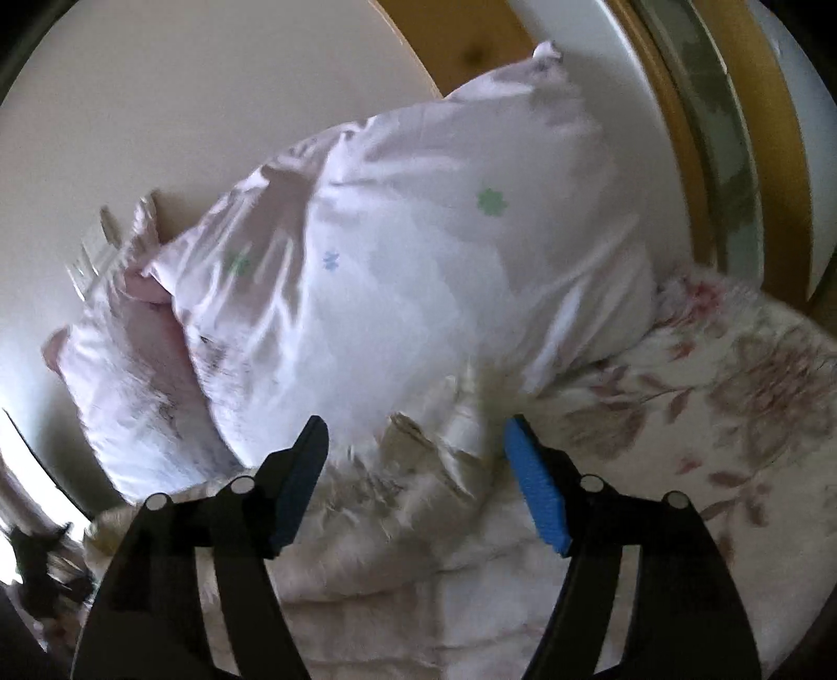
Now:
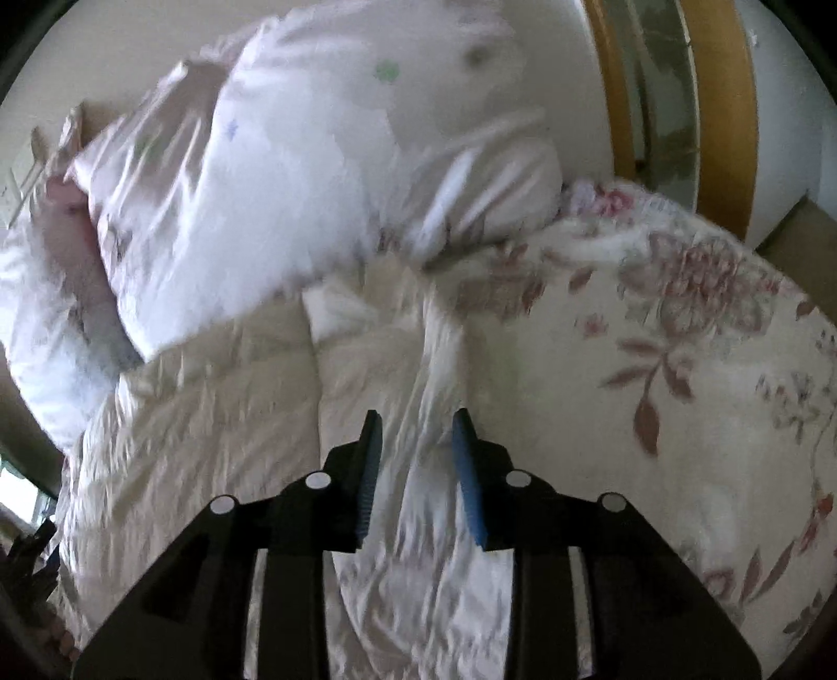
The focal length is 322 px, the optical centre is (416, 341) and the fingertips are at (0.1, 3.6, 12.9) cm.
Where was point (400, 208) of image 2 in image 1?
[515, 352]
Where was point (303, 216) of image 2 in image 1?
[419, 362]
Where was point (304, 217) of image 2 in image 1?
[420, 364]
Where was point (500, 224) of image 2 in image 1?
[604, 348]
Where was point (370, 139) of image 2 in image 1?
[484, 284]
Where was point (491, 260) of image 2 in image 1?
[595, 385]
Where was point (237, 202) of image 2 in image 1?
[347, 341]
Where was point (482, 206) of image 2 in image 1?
[590, 336]
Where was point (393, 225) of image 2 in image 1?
[508, 367]
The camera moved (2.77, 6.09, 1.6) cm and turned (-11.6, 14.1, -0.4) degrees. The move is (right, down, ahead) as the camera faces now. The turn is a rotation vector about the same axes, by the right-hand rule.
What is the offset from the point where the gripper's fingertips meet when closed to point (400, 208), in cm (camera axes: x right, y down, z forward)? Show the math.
Same point in image 1: (515, 352)
Lens distortion: too large to triangulate
Depth ≈ 23.6 cm
Right of the camera ≈ -1.2 cm
Down from the camera ≈ -10.3 cm
From the fingertips = (right, down, depth) - fingertips = (-1.2, -10.3, 23.6) - (0.1, 3.6, 12.9) = (-1.3, -13.9, 10.7) cm
If I closed now, would that point be between the fingertips? no
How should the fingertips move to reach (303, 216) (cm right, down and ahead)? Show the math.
Same point in image 1: (419, 362)
Lens distortion: too large to triangulate
Depth ≈ 21.9 cm
Right of the camera ≈ -8.5 cm
Down from the camera ≈ -9.4 cm
From the fingertips = (right, down, depth) - fingertips = (-8.5, -9.4, 21.9) - (0.1, 3.6, 12.9) = (-8.6, -13.0, 9.0) cm
If I closed now, would that point be between the fingertips? no
